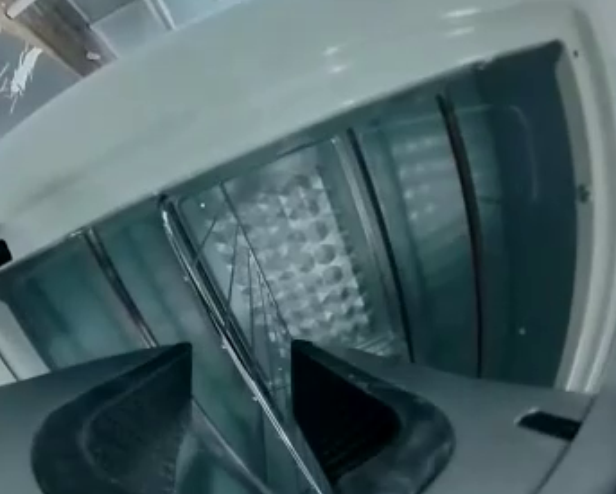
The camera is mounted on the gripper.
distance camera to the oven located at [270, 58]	1.7 inches.
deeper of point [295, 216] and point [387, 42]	Point [295, 216].
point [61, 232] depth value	1.9 inches.
